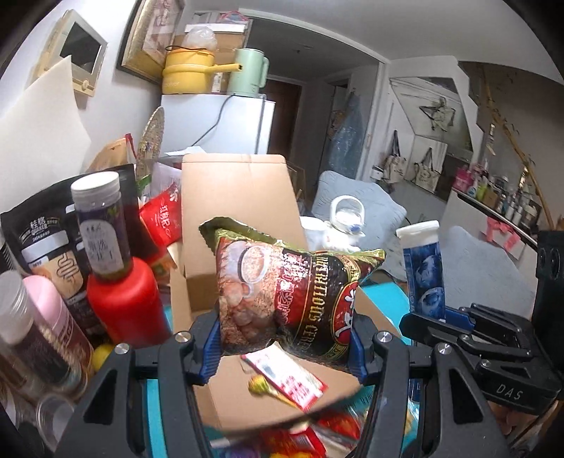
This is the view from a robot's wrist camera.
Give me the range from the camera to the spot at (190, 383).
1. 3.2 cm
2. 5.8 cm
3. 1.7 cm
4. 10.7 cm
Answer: 2. 5.8 cm
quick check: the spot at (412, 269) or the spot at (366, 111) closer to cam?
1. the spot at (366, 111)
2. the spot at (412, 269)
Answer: 2. the spot at (412, 269)
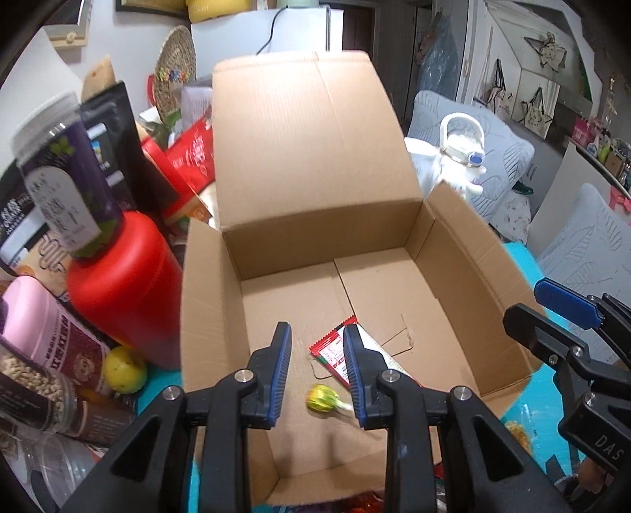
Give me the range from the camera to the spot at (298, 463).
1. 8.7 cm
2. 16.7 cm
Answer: 2. 16.7 cm
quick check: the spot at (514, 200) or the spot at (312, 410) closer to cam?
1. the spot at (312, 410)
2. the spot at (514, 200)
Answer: 1. the spot at (312, 410)
